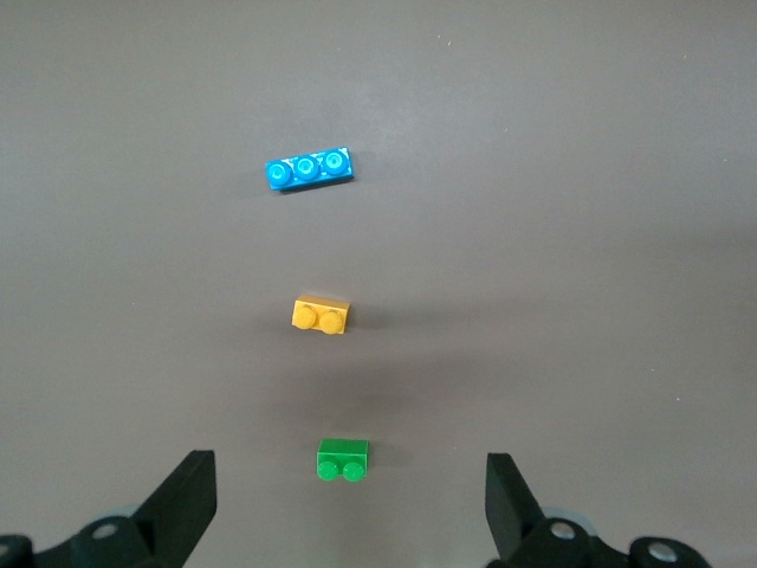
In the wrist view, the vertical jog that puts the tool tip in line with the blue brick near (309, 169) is 16.4 centimeters up.
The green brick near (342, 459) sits 58.0 centimeters from the camera.
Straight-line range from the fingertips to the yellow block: 38.8 centimeters.
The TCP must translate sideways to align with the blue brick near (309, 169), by 7.1 centimeters left.
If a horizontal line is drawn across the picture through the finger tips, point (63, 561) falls below it.
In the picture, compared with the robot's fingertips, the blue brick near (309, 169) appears higher.
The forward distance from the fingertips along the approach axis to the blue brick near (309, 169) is 35.9 centimeters.
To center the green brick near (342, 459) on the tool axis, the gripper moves 4.1 centimeters left and 19.0 centimeters down.
